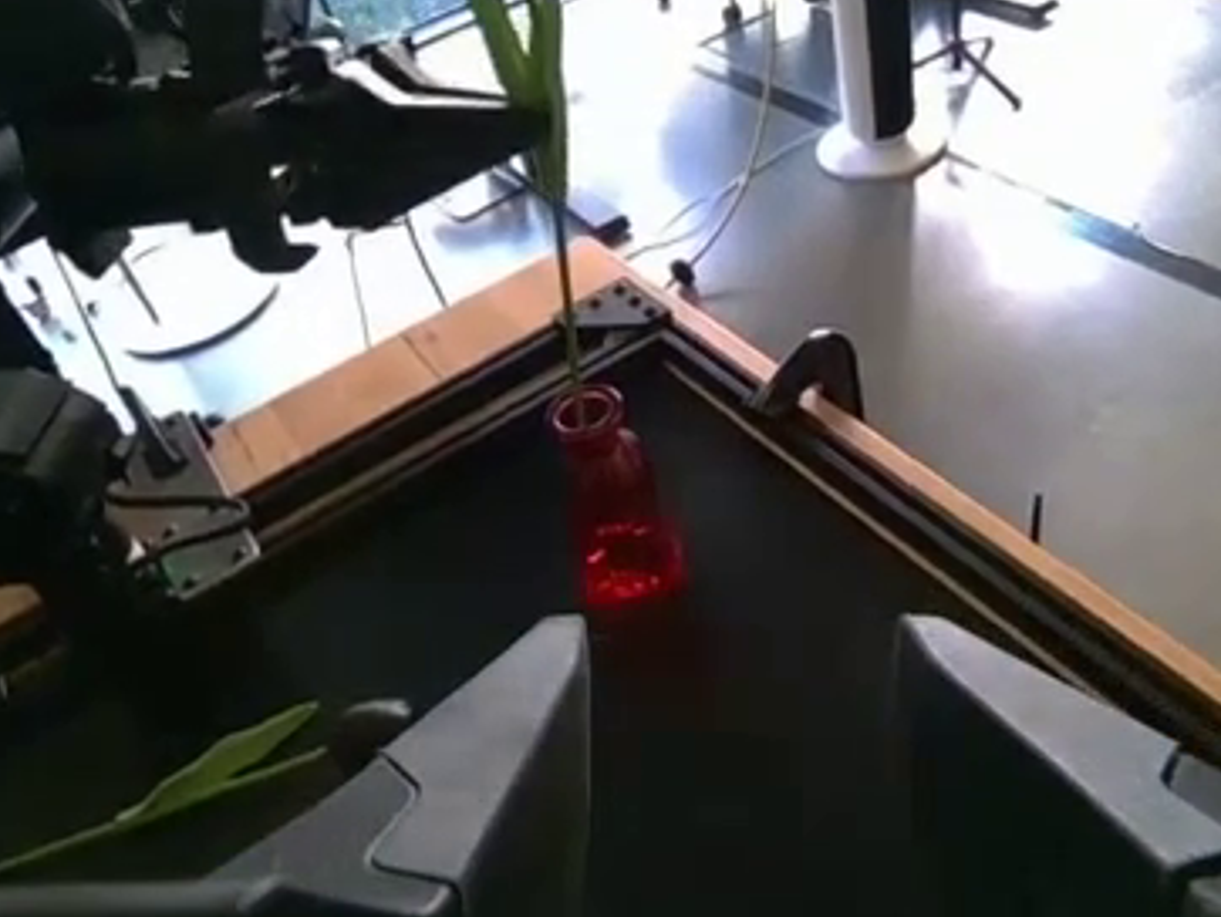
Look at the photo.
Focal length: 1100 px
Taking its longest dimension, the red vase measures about 0.12 metres.
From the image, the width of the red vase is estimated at 0.04 metres.
